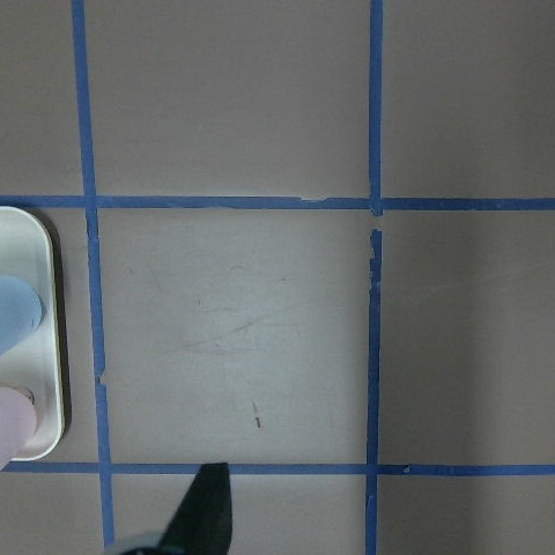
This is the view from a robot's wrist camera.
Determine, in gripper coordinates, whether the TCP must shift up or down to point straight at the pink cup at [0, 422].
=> down
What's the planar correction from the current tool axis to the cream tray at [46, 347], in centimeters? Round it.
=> left by 28 cm, down by 4 cm
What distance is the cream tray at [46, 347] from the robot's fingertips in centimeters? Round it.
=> 41 cm
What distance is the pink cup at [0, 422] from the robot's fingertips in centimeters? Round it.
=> 39 cm
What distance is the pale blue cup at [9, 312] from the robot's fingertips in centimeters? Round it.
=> 37 cm
